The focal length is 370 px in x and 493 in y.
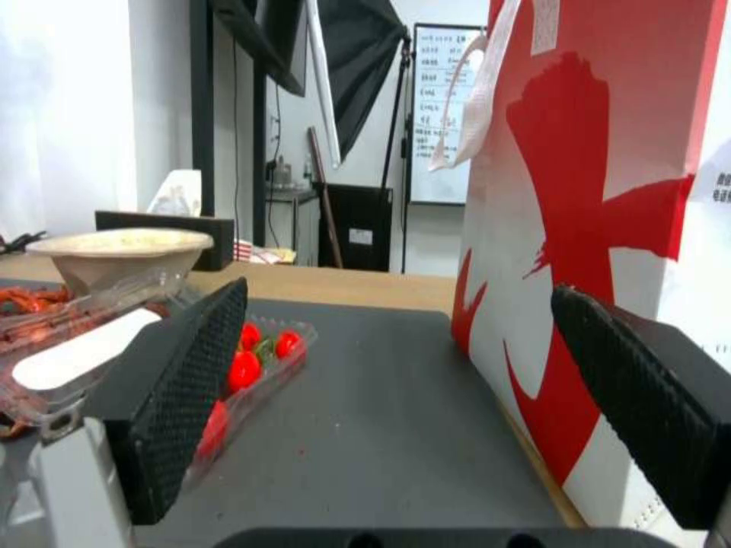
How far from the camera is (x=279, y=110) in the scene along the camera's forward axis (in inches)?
96.58

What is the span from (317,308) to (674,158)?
45.3 cm

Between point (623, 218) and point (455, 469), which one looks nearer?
point (623, 218)

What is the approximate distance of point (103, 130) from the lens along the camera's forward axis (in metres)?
0.726

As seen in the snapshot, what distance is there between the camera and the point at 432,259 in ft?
9.184

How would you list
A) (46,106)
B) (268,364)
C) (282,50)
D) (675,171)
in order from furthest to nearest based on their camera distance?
(282,50) > (46,106) > (268,364) > (675,171)

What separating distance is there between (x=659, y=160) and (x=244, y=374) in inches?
12.22

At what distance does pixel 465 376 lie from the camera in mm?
398

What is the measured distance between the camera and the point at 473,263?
1.325 ft

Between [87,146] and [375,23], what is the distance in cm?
96.0

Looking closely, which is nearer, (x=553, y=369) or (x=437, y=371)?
(x=553, y=369)

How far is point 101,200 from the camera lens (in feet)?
2.473

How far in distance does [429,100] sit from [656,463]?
2.508 metres

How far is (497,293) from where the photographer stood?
34.8cm

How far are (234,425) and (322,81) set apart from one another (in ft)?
3.627

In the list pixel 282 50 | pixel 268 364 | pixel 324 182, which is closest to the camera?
pixel 268 364

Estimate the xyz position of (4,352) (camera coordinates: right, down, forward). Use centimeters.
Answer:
(-28.6, 4.6, 29.0)

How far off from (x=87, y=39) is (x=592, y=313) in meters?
0.976

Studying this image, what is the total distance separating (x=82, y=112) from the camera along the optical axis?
2.351 ft

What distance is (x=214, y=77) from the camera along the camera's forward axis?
1.021 m

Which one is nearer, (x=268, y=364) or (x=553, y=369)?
(x=553, y=369)

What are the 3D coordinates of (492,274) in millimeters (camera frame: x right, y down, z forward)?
(121, 0, 359)

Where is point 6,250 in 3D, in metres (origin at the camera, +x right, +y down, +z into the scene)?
(-0.699, -0.036, 0.709)
